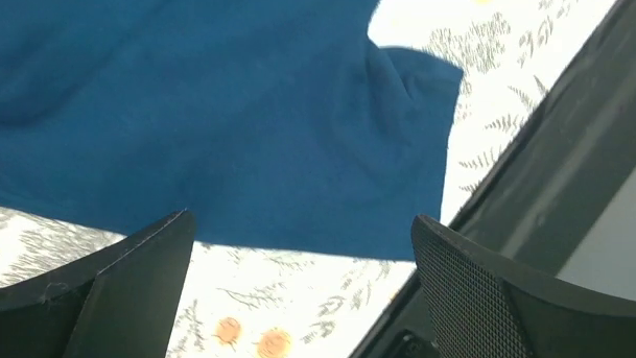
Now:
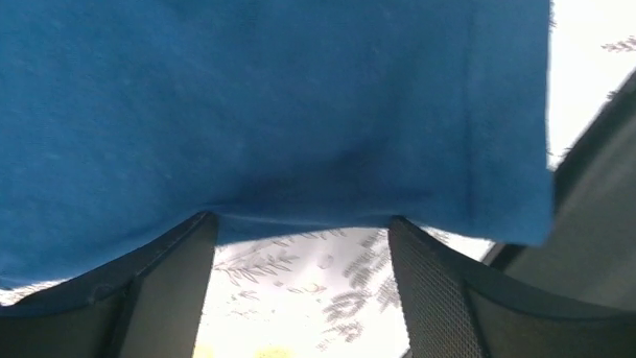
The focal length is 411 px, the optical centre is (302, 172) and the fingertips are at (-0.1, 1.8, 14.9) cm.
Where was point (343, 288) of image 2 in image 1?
[334, 291]
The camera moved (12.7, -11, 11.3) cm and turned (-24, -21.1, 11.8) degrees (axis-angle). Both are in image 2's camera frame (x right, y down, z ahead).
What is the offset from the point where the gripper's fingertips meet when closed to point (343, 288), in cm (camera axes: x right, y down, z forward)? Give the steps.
Same point in image 1: (334, 291)
Lens distortion: small
With the camera's turn undone = (334, 291) rotated by (24, 21.1, -11.8) degrees = (504, 91)
Parallax in y = 91 - 288 = -197 px
Pixels from centre = 91 - 172 = -81 px
Depth = (focal length × move down - pixels from centre × move ahead) / parallax = (411 × (-11) - (-81) × 11.3) / (-197) = (-4521 - (-915.3)) / (-197) = -3605.7 / (-197) = 18.3 cm
Right of the camera = (x - centre x) × depth / focal length = (343 - 302) × 18.3 / 411 = 1.8 cm
Down from the camera = (y - centre y) × depth / focal length = (288 - 172) × 18.3 / 411 = 5.2 cm
From the fingertips = (right, down, depth) - fingertips = (1.8, 5.2, 18.3) - (-0.1, 1.8, 14.9) = (1.9, 3.4, 3.4) cm
Between the fingers? no
